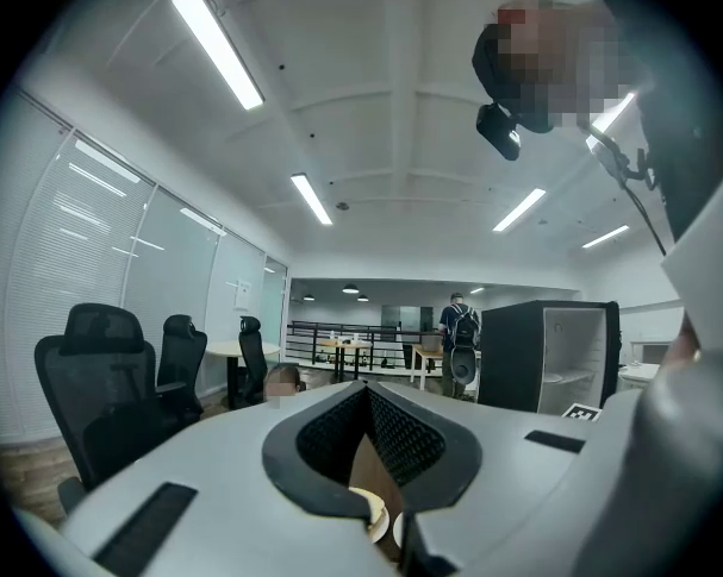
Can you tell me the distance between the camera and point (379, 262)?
397.1 centimetres

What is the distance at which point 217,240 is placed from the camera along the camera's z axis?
2.092 meters

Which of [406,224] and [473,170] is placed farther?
[406,224]

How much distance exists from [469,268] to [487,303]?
2767mm

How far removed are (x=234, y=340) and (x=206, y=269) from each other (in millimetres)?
1134

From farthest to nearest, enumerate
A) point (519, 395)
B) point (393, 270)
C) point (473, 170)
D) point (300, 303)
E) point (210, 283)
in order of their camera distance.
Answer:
1. point (300, 303)
2. point (393, 270)
3. point (473, 170)
4. point (210, 283)
5. point (519, 395)

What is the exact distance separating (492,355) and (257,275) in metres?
3.475

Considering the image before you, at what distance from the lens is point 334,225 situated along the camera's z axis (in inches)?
166.14

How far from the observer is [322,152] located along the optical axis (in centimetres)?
251.3

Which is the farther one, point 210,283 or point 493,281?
point 493,281

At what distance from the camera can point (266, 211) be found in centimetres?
310.5

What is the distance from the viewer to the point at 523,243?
11.824 feet

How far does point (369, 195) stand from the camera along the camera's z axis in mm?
3524

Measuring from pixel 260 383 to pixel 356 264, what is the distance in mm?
3095

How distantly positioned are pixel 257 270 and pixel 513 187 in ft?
16.370

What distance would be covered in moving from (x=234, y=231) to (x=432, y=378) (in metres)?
4.536

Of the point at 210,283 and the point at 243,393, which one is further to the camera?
the point at 210,283

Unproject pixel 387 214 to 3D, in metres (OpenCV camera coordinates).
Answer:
(0.607, -1.728, 4.014)

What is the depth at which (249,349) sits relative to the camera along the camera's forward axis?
1.475 metres

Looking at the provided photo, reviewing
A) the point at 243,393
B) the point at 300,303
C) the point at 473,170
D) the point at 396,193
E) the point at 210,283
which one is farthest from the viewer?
the point at 300,303

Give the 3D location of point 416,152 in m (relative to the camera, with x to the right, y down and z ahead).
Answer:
(0.857, -2.158, 2.412)

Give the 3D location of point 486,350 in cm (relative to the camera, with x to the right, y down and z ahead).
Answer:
(53.0, 26.0, 64.6)

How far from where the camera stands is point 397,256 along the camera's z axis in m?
3.945
